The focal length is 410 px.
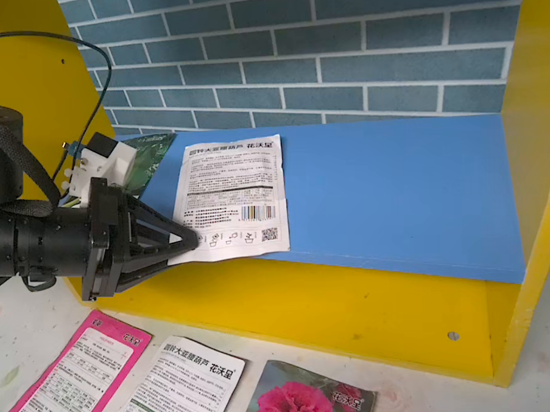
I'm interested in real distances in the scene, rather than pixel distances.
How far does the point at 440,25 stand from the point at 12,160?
1.594ft

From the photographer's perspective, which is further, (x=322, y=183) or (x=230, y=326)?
(x=230, y=326)

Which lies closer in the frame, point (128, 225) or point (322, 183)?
point (128, 225)

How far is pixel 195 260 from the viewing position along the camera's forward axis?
0.378 metres

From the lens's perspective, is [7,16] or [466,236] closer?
[466,236]

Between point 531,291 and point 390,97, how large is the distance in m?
0.335

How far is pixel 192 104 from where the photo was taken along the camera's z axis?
2.442 ft

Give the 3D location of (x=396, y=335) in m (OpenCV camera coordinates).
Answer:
(0.120, 0.126, 0.456)

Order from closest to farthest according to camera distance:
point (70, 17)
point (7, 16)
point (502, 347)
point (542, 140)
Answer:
point (542, 140), point (502, 347), point (7, 16), point (70, 17)

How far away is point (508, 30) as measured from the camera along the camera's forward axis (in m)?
0.513

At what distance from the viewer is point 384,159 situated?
17.76 inches

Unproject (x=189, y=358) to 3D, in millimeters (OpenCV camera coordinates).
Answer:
(-102, 169, 467)

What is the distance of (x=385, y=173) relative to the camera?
0.433m

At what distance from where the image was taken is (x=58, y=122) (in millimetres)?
496

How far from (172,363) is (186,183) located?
0.199 m

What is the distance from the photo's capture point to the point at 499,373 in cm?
40.4

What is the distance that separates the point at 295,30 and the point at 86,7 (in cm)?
39.1

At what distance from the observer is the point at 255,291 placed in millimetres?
522

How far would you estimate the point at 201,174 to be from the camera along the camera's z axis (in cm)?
48.0

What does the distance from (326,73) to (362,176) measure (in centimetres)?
23.5

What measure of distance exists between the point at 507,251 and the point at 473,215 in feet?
0.135

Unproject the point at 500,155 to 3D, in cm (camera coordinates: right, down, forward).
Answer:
(19.8, -4.2, 42.6)

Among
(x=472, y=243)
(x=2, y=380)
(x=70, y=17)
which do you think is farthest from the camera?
(x=70, y=17)
